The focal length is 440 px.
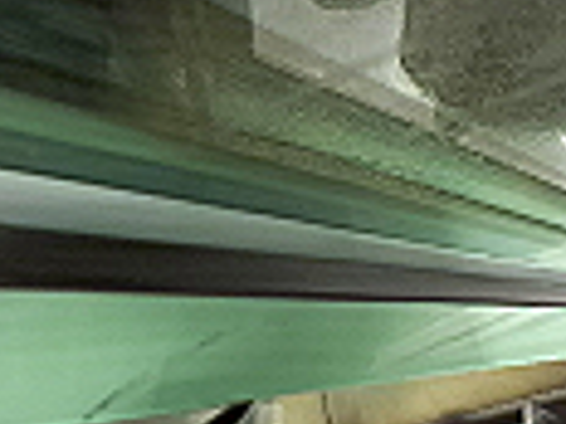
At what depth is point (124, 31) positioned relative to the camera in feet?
0.466

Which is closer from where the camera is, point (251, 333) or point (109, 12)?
point (109, 12)

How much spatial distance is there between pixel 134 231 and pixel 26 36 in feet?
0.217

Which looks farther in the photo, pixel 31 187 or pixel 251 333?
pixel 251 333

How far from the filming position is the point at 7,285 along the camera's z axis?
0.443 feet

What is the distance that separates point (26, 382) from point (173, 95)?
103mm

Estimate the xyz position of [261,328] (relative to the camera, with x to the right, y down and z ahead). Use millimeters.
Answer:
(-9, 48, 183)

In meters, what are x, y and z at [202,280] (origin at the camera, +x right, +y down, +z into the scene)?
(-0.029, 0.025, 0.166)

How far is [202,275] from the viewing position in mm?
167

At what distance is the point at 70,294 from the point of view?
0.146 meters

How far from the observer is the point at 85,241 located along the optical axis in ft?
0.499

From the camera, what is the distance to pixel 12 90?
0.131m

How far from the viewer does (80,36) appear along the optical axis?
13.7 centimetres

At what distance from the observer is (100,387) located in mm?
162

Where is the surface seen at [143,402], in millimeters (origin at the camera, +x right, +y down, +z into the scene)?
(-51, 71, 171)

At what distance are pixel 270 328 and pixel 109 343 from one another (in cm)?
5.9

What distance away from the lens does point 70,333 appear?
0.150 m

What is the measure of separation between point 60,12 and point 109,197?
55 mm

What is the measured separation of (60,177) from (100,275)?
3.4 cm

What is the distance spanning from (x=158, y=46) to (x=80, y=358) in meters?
0.106

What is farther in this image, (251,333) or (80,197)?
(251,333)
